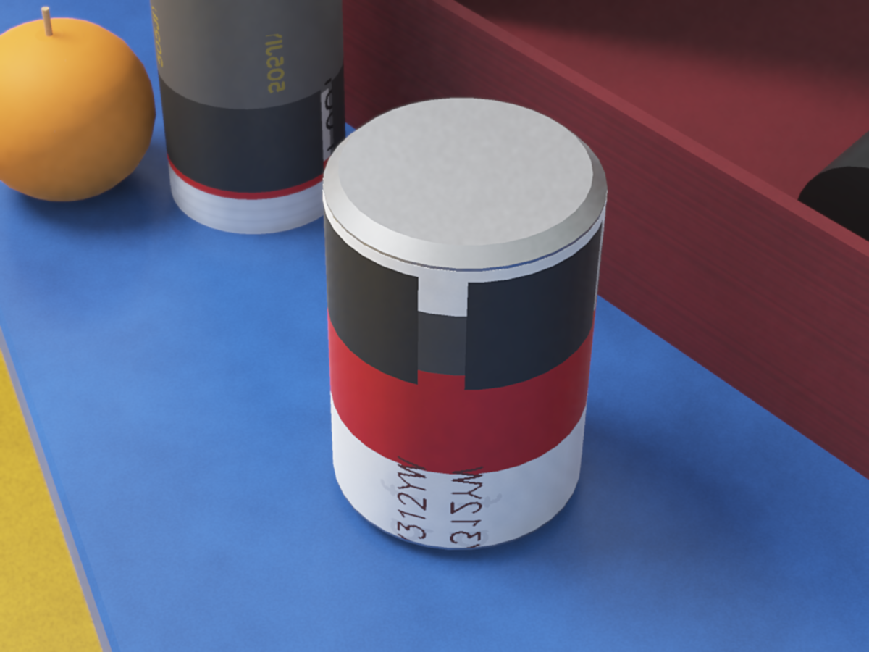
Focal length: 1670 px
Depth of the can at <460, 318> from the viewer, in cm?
I'd say 41.7 centimetres.
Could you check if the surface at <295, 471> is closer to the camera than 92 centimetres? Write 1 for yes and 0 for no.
1
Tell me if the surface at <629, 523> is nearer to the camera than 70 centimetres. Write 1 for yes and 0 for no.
1
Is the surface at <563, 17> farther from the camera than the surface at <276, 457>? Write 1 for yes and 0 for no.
1
